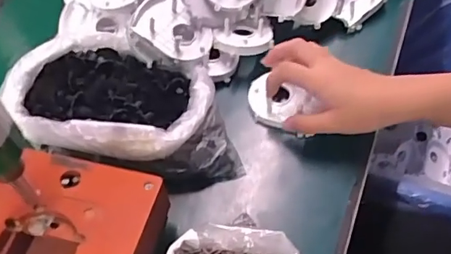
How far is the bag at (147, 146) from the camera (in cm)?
48.7
